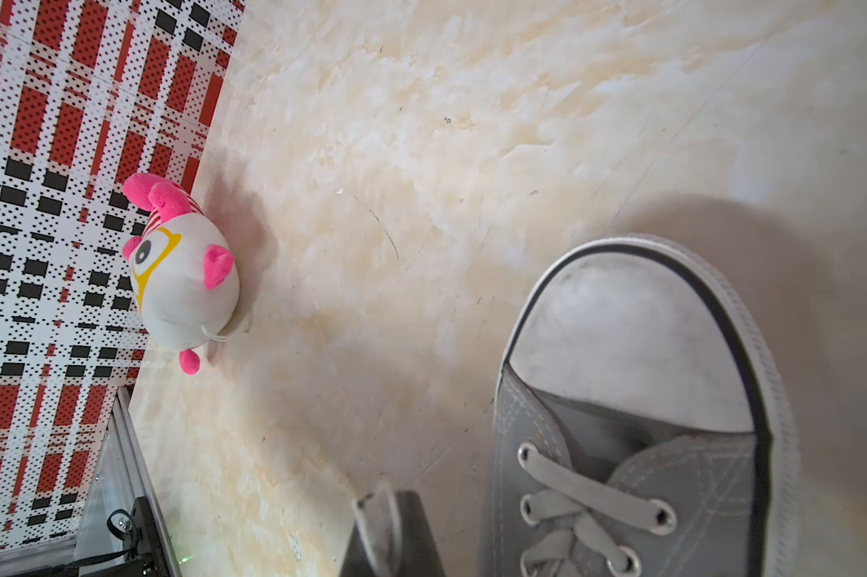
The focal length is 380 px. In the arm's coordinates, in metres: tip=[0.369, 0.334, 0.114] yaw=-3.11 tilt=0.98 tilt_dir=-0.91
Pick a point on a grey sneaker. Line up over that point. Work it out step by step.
Grey sneaker: at (639, 540)
Going straight down, the gripper lands at: (498, 492)
Offset right in the image ≈ 0.044 m
Offset up in the image ≈ -0.007 m
Image right, in the arm's axes = (cos(yaw), sin(yaw)) = (cos(-3.11), sin(-3.11)) = (-1.000, -0.032)
Image up, in the arm's axes = (-sin(yaw), cos(yaw)) = (0.032, -1.000)
Move = offset right · image right + offset up · image up = 0.044 · (-1.000, -0.032) + (-0.007) · (0.032, -1.000) = (-0.044, 0.006) m
Target = tip + move = (0.369, 0.334) + (-0.044, 0.006) = (0.325, 0.340) m
Distance to move = √((-0.044)² + 0.006²) = 0.044 m
Lined up before the move (within 0.02 m)? 0.044 ≥ 0.02, so no
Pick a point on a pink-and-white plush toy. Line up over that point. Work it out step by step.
Pink-and-white plush toy: at (186, 282)
Going straight down, the gripper lands at: (498, 492)
Offset right in the image ≈ -0.262 m
Offset up in the image ≈ 0.128 m
Image right, in the arm's axes = (cos(yaw), sin(yaw)) = (cos(-3.11), sin(-3.11)) = (-1.000, -0.032)
Image up, in the arm's axes = (-sin(yaw), cos(yaw)) = (0.032, -1.000)
Move = offset right · image right + offset up · image up = -0.262 · (-1.000, -0.032) + 0.128 · (0.032, -1.000) = (0.266, -0.120) m
Target = tip + move = (0.369, 0.334) + (0.266, -0.120) = (0.635, 0.214) m
Distance to move = √(0.266² + (-0.120)²) = 0.292 m
Lined up before the move (within 0.02 m)? 0.292 ≥ 0.02, so no
